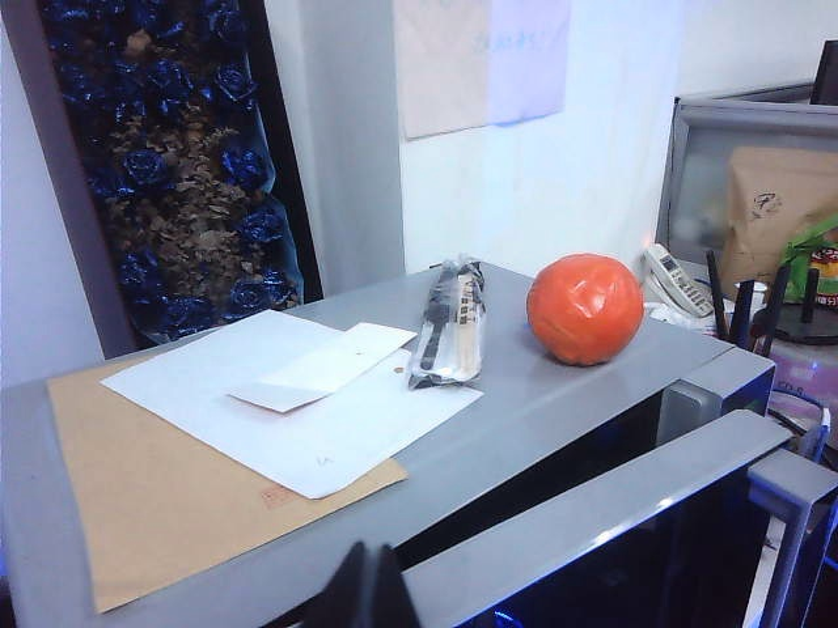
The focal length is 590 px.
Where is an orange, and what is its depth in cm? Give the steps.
Pixel: (585, 306)
Endpoints: (527, 309), (644, 309)
Apparent span = 644 - 527 = 117 px
Actual span ≈ 7.5 cm
Distance = focal length × actual span / apparent span = 590 × 7.5 / 117 = 37.8 cm
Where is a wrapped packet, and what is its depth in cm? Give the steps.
Pixel: (449, 321)
Endpoints: (422, 323), (483, 327)
Apparent span = √((483 - 422)² + (327 - 323)²) = 61 px
Actual span ≈ 4.9 cm
Distance = focal length × actual span / apparent span = 590 × 4.9 / 61 = 47.4 cm
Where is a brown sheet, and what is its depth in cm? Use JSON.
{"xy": [144, 491], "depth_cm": 29.7}
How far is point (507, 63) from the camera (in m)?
0.730
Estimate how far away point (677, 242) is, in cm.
126.5
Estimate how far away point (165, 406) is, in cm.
36.5
